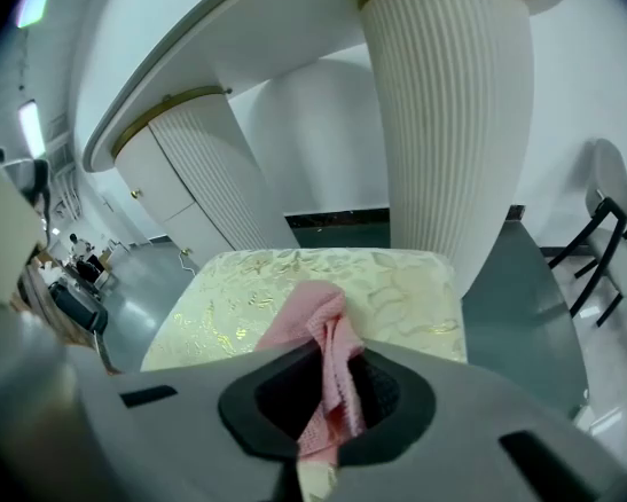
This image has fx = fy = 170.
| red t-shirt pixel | Can't see any red t-shirt |
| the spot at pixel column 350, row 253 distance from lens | 17 cm |
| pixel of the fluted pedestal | column 448, row 112 |
